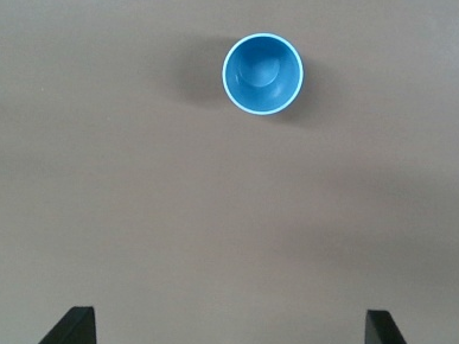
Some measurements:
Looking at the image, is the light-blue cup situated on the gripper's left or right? right
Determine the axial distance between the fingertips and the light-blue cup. 15.8 inches
